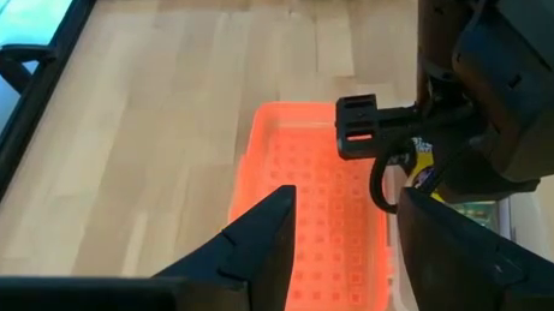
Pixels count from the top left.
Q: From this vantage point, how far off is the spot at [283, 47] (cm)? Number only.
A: 52.1
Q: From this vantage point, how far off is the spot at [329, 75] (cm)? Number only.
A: 48.5
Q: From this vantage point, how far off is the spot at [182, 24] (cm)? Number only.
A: 56.5
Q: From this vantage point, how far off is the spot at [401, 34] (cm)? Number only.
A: 51.2
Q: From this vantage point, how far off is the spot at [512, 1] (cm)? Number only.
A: 15.7
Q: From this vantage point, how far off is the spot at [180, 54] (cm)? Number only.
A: 53.2
